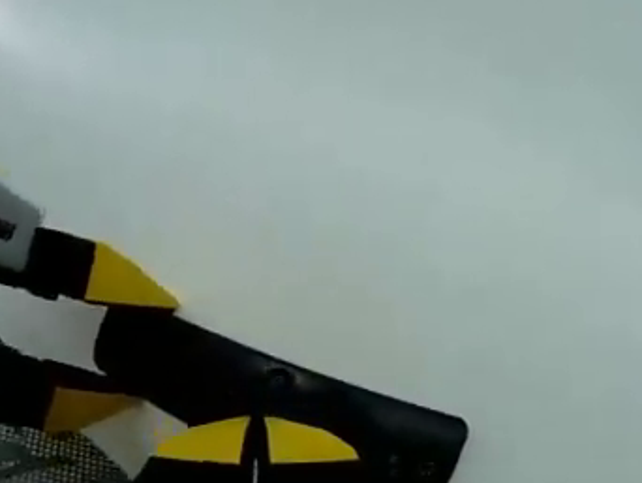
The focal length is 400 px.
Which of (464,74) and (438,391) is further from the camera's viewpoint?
(464,74)

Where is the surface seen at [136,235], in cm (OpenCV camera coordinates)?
(-8.8, -0.2, 17.5)

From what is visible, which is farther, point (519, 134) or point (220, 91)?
point (220, 91)

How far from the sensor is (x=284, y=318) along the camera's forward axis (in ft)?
0.490

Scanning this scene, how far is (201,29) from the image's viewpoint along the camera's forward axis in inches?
7.74

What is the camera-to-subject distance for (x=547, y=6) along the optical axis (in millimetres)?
149

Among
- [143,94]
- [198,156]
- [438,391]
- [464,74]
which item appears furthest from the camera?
[143,94]

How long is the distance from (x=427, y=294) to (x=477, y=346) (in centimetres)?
2.7

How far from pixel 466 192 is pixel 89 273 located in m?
0.139

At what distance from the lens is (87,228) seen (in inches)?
7.26

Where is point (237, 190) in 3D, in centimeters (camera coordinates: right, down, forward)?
(-3.6, -2.2, 16.7)

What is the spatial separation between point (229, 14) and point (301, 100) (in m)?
0.082

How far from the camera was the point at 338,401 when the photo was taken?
128 mm

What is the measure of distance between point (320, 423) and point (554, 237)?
0.108 m

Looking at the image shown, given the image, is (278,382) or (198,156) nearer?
(278,382)

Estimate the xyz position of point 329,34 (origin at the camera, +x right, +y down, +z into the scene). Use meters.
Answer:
(0.007, -0.099, 0.174)

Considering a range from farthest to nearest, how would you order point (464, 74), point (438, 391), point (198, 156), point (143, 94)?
point (143, 94)
point (198, 156)
point (464, 74)
point (438, 391)

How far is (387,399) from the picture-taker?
0.126 meters

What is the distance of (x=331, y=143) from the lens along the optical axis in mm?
161

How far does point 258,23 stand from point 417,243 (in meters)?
0.141

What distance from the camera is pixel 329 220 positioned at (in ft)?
0.505

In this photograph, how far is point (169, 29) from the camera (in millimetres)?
205

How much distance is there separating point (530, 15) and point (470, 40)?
3.9cm
